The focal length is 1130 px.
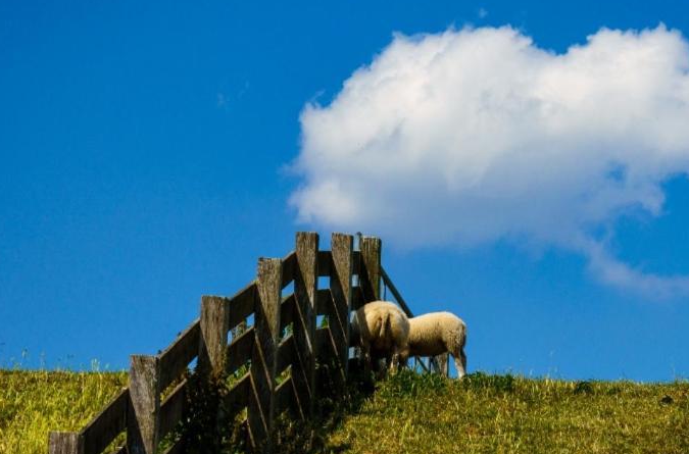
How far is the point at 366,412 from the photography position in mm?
16267

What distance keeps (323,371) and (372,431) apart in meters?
1.64

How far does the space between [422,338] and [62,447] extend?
9.00 metres

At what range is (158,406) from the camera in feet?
37.3

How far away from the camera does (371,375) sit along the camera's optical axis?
1737 centimetres

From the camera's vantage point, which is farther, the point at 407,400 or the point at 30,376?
the point at 30,376

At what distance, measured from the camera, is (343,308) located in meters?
17.4

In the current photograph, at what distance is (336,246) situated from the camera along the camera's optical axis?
1743 cm

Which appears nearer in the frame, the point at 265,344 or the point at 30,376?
the point at 265,344

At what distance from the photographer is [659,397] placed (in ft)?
55.6

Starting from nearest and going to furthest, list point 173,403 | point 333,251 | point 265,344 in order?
point 173,403, point 265,344, point 333,251

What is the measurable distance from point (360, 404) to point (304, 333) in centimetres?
144

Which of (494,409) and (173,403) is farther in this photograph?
(494,409)

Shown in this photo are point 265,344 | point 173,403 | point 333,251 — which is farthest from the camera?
point 333,251

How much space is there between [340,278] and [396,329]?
3.93 ft

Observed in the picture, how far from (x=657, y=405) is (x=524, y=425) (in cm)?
240

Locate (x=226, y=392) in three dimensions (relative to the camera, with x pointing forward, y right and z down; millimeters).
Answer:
(13153, -1368, 1916)

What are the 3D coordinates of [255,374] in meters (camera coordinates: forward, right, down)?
(14.40, -1.12, 1.88)

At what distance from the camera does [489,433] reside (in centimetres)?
1536

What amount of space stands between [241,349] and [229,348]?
0.57 meters

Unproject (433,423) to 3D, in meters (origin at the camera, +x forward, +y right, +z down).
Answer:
(15.73, 1.24, 2.76)

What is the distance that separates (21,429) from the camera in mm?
17204

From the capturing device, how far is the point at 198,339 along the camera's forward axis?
12.8m
